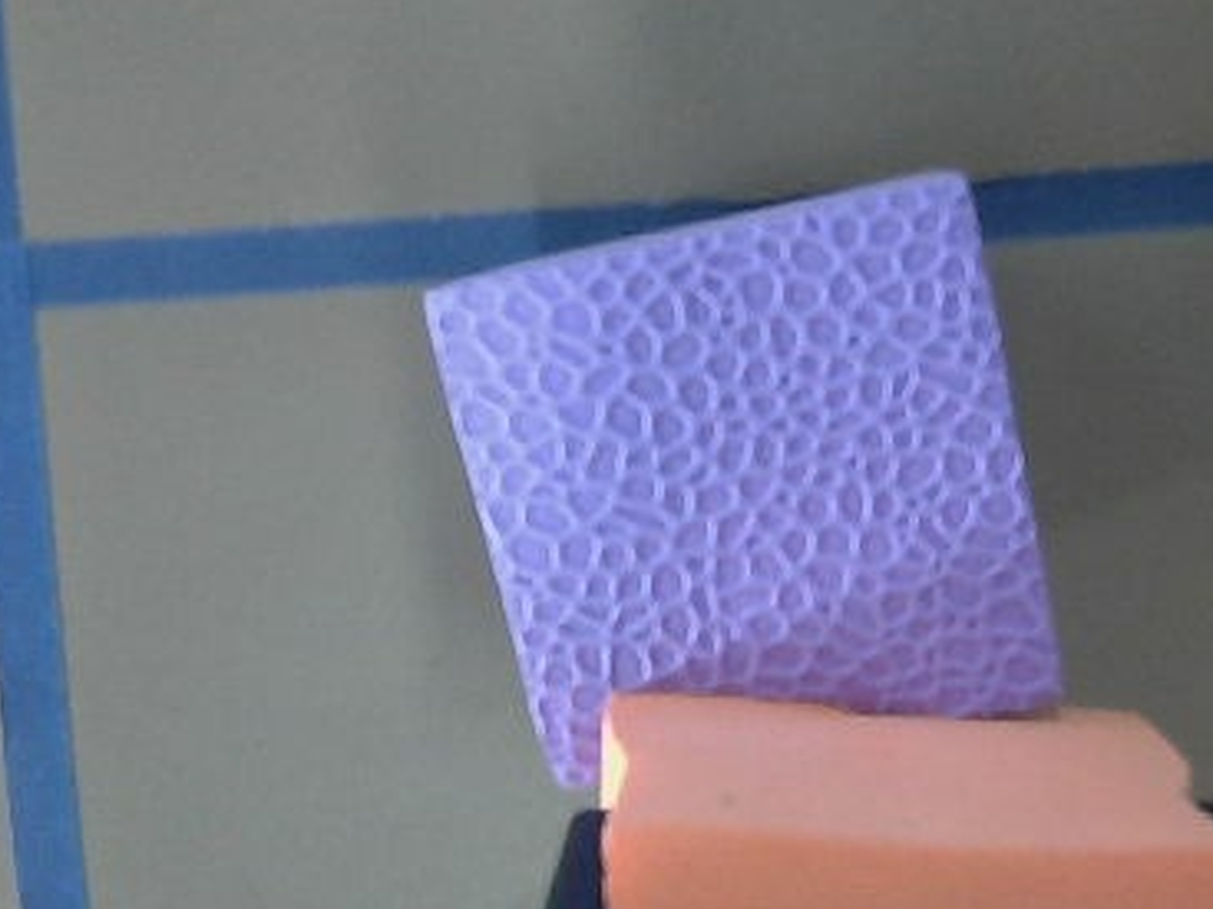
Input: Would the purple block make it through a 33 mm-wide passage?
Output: No.
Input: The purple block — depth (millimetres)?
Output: 172 mm.
